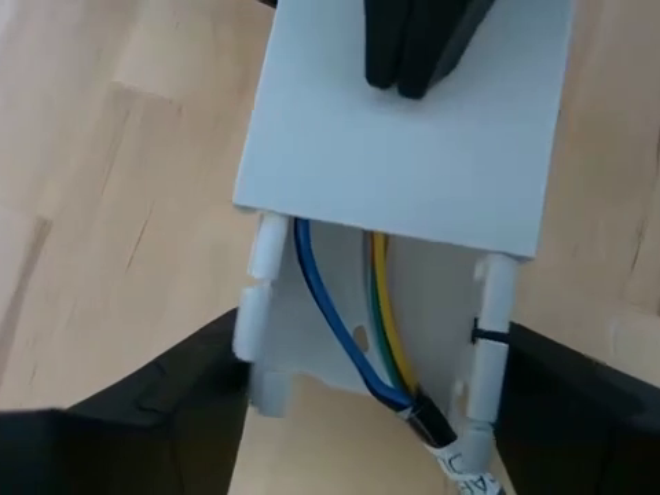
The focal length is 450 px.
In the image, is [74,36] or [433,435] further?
[74,36]

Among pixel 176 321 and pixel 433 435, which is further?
pixel 176 321

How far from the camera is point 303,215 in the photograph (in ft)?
0.279

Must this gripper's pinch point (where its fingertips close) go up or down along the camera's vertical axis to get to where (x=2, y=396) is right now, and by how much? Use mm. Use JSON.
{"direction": "down", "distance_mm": 24}

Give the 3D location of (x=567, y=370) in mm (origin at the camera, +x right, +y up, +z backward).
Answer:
(38, -20, -72)

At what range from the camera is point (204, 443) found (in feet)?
0.228

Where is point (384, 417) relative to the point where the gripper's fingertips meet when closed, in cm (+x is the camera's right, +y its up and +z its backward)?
(0.6, -2.4, -0.6)

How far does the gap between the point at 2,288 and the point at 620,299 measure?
0.176 metres

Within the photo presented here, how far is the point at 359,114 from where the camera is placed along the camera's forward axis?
0.087 m

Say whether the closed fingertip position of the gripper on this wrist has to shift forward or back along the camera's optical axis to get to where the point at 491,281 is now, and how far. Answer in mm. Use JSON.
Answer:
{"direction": "back", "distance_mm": 27}

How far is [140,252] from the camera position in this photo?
0.130 m

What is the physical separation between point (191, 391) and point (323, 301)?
0.139 feet

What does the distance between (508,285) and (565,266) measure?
4.5 centimetres

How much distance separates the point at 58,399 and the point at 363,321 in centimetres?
9.3

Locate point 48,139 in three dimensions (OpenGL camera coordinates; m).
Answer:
(-0.089, 0.034, -0.140)

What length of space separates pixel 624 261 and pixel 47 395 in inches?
6.44

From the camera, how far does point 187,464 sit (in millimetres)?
63

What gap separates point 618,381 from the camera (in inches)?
2.70

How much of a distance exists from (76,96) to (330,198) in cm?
10.6

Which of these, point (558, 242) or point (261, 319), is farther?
point (558, 242)

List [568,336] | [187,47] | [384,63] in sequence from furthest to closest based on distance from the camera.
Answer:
1. [187,47]
2. [568,336]
3. [384,63]

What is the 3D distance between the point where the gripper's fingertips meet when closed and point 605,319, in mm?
62

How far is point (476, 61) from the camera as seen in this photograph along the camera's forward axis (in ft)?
0.283

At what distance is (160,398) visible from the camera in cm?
6.1

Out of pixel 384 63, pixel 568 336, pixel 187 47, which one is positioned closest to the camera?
pixel 384 63

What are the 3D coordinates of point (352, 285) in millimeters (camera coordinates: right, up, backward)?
(5, -9, -105)

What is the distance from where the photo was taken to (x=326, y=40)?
0.292 ft
